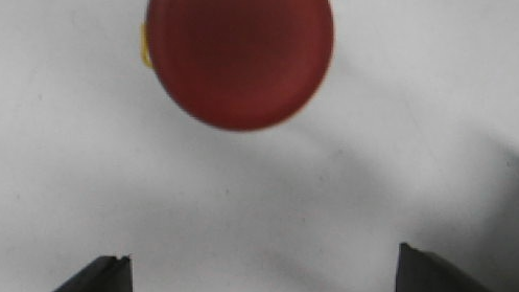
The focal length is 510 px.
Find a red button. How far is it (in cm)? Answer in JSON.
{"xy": [238, 29], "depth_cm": 10.4}
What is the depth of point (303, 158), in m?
0.187
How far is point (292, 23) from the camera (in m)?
0.105
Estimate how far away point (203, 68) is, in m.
0.105
